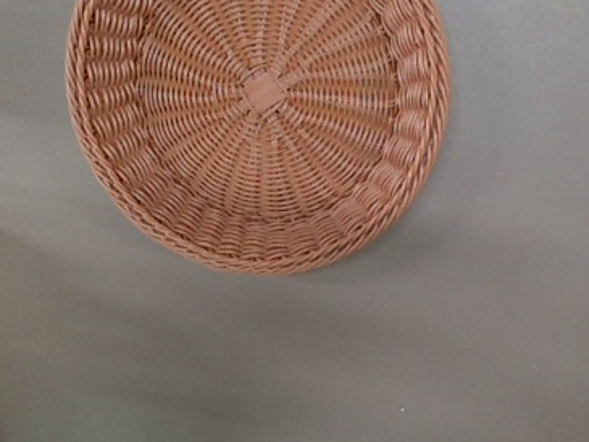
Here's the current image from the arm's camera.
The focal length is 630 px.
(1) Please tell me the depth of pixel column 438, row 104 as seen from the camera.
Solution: 475 millimetres.
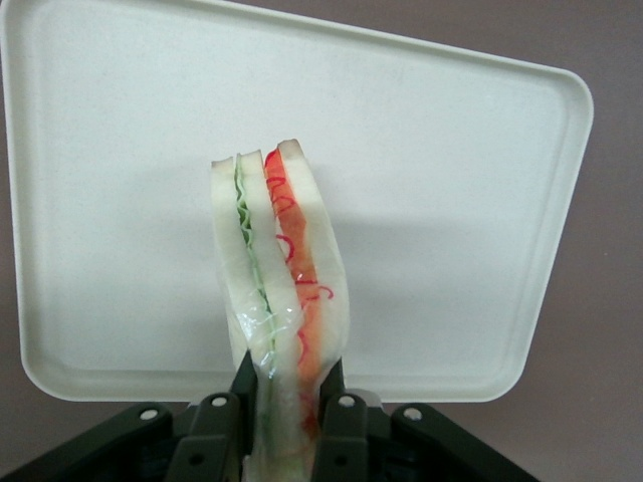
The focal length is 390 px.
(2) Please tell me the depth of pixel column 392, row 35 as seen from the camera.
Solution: 249 millimetres.
